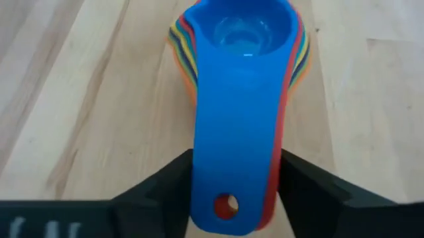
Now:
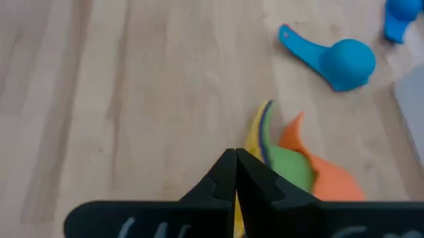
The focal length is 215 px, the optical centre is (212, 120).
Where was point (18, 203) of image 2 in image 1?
out of view
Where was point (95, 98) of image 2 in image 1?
[41, 147]
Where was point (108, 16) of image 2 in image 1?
[93, 30]
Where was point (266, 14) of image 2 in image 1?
[321, 27]
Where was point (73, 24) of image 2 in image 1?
[47, 39]
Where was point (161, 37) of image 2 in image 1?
[156, 59]
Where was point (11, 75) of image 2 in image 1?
out of view
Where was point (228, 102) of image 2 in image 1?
hidden
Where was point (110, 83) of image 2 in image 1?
[70, 125]
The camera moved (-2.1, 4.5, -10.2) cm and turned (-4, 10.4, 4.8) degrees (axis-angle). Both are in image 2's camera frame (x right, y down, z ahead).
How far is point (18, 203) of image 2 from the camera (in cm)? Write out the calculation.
In image 1: out of view, so can't triangulate
Depth ≈ 19.1 cm
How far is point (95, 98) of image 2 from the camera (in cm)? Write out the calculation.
In image 1: (41, 147)
Lens distortion: small
Without the rotation = (41, 147) rotated by (4, -10.4, -4.8) degrees = (-29, 154)
Parallax in x = -29 − 95 = -124 px
Pixels from centre = -29 − 212 = -241 px
Depth = (focal length × move right − pixels from centre × move ahead) ÷ parallax = (215 × (-2.1) − (-241) × (-10.2)) ÷ (-124) = (-451.5 − 2458.2) ÷ (-124) = -2909.7 ÷ (-124) = 23.5 cm
